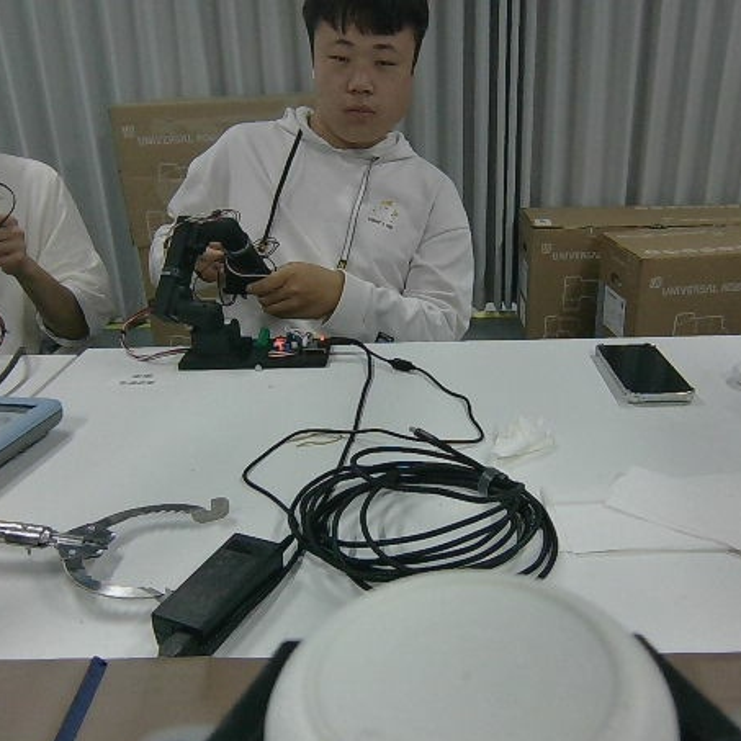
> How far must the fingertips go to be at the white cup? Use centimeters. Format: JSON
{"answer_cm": 4.9}
